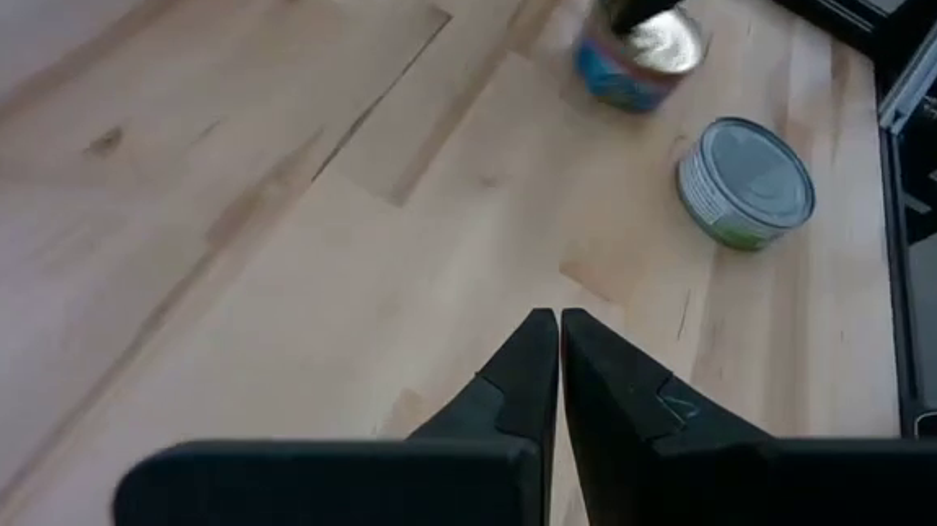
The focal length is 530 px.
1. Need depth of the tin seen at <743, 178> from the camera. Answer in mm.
Looks like 329 millimeters.
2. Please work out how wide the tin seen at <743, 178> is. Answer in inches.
Around 3.0 inches across.
